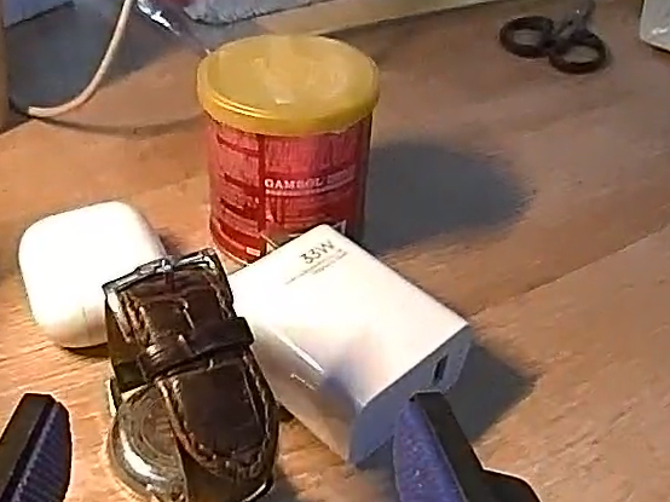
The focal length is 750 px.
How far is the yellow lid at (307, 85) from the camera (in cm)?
22.7
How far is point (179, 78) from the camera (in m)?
0.354
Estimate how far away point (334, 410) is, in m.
0.176
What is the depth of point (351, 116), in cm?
21.3
